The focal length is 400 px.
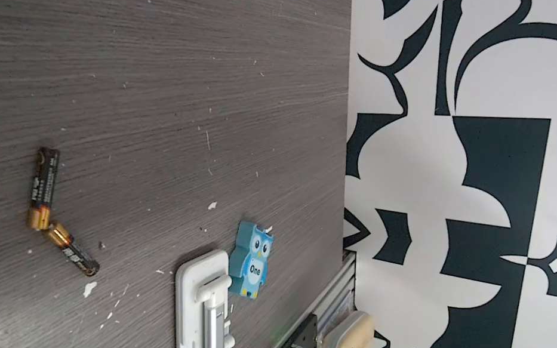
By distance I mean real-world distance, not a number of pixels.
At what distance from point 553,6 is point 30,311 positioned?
706 millimetres

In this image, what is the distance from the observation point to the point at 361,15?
0.714 m

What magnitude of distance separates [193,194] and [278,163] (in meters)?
0.159

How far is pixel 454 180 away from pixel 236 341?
0.459m

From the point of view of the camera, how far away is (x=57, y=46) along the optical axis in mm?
230

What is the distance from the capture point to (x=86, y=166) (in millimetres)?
252

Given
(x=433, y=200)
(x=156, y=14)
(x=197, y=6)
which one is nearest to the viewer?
(x=156, y=14)

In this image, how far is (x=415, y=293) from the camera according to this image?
755mm

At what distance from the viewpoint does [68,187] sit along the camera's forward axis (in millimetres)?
241

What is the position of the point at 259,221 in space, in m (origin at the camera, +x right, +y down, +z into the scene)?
(-0.022, 0.051, 0.452)

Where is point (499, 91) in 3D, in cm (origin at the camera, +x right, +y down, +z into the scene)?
(33.7, -11.4, 63.8)

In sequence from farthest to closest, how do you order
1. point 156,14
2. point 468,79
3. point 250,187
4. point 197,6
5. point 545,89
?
point 468,79
point 545,89
point 250,187
point 197,6
point 156,14

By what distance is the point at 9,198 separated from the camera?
0.210 metres

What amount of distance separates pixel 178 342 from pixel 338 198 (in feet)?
1.346

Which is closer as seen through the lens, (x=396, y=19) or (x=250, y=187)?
(x=250, y=187)

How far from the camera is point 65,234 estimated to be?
23.3 centimetres

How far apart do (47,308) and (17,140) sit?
95mm

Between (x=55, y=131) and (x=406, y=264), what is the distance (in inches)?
26.22

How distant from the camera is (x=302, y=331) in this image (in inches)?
22.52

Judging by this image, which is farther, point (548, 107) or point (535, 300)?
point (535, 300)

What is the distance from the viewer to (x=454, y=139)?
0.679 meters

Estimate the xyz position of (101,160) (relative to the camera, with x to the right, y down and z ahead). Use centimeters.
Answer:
(-11.7, -0.7, 26.2)

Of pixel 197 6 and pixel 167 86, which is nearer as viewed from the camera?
pixel 167 86
